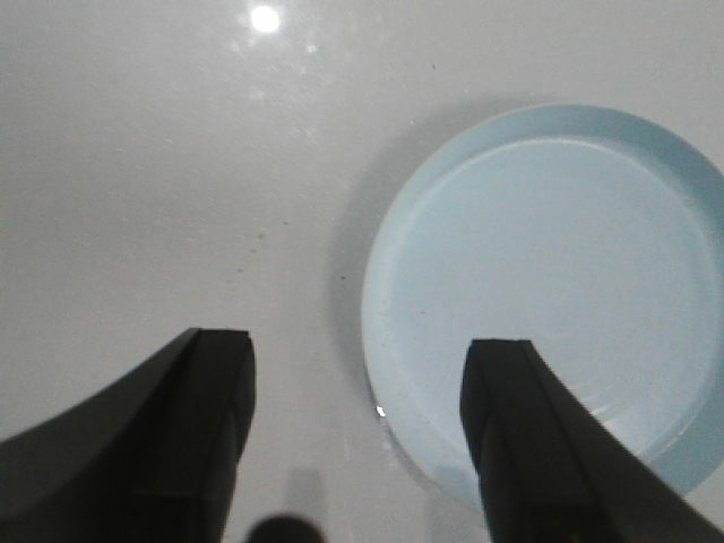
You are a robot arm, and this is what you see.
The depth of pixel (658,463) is 26.2 centimetres.
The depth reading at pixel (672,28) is 27.8 centimetres.
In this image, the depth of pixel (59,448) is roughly 7.3 centimetres.
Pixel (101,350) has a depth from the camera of 24.9 centimetres.
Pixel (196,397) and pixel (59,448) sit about 2.3 centimetres from each other.
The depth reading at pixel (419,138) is 26.6 centimetres.
